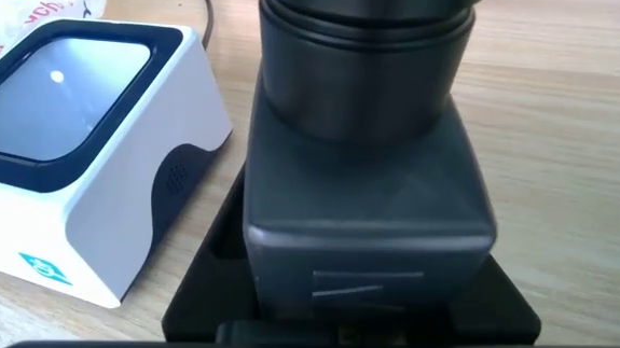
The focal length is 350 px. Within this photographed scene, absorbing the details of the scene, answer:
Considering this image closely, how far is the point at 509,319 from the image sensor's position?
2.74 inches

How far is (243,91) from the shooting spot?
0.786ft

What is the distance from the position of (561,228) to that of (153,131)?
176 millimetres

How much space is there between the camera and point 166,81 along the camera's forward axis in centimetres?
13.9

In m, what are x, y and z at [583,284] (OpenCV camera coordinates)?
(0.107, 0.043, 0.139)

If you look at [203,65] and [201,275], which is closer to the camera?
[201,275]

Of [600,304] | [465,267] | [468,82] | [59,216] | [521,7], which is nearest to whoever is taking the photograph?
[465,267]

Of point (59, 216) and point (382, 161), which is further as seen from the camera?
point (59, 216)

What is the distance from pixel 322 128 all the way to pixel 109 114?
0.101m

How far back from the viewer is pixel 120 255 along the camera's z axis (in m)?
0.130

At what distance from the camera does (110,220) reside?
12.2 cm

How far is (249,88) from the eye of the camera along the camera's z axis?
24.1 cm

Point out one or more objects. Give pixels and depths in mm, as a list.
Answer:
- scanner (80,156): 117 mm
- black bottle (366,189): 57 mm

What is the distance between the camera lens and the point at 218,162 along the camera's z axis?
19.4cm

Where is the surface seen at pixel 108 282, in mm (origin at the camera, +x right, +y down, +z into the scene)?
(-73, 40, 126)

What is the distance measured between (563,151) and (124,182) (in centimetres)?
20.6

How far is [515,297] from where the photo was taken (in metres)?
0.075

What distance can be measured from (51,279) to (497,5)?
34.7cm
